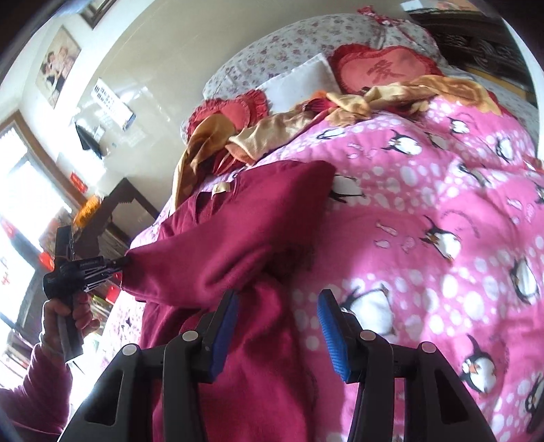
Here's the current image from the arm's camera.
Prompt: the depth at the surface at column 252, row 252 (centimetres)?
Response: 19.9 centimetres

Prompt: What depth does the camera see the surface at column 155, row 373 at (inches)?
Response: 2.2 inches

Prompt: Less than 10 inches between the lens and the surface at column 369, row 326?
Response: Yes

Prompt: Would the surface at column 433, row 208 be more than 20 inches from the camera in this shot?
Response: No

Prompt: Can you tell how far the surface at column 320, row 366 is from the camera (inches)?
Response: 5.7 inches

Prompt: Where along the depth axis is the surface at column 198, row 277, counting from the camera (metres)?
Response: 0.233 metres

